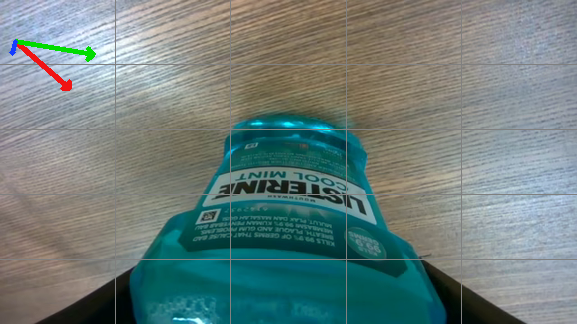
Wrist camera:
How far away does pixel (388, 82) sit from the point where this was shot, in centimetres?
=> Maybe 16.7 centimeters.
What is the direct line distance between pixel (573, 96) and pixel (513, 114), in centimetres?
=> I'd say 3.1 centimeters.
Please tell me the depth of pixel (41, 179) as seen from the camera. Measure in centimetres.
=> Depth: 20.7 centimeters.
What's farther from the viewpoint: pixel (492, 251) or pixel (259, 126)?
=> Pixel (492, 251) lies farther out.
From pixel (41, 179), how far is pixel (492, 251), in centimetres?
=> That's roughly 32.9 centimeters.
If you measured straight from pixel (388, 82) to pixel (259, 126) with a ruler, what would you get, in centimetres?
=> Somewhere around 7.8 centimeters.
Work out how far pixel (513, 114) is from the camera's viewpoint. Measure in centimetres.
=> Approximately 17.0 centimeters.
